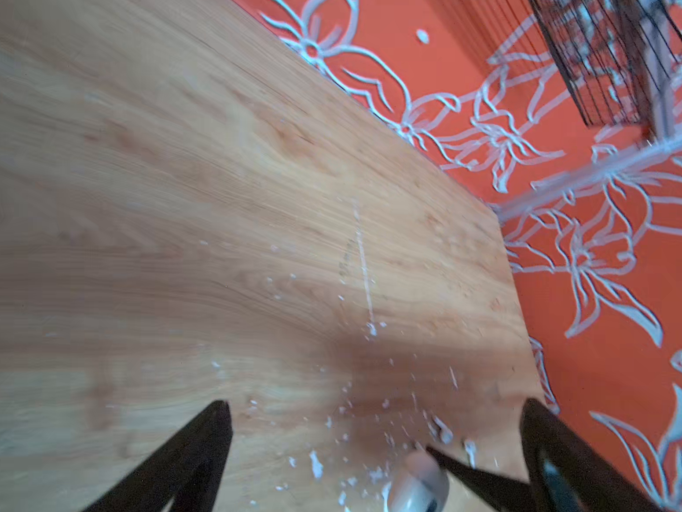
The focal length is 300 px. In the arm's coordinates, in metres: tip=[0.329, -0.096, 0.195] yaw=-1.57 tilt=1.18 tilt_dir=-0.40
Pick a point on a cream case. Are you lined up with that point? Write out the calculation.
Cream case: at (417, 486)
Spot straight below the gripper: (187, 431)
Gap right in the picture ≈ 0.123 m
Gap up in the picture ≈ -0.030 m
Picture right, in the arm's axes = (cos(yaw), sin(yaw)) = (cos(-1.57), sin(-1.57)) = (0.001, -1.000)
Picture up, in the arm's axes = (-sin(yaw), cos(yaw)) = (1.000, 0.001)
Move = gap right * picture right + gap up * picture up = 0.123 * (0.001, -1.000) + (-0.030) * (1.000, 0.001) = (-0.030, -0.123) m
New position = tip + move = (0.329, -0.096) + (-0.030, -0.123) = (0.299, -0.219) m
Length of the move = sqrt((-0.030)^2 + (-0.123)^2) = 0.127 m
Lined up (within 0.02 m)? 0.127 >= 0.02, so no
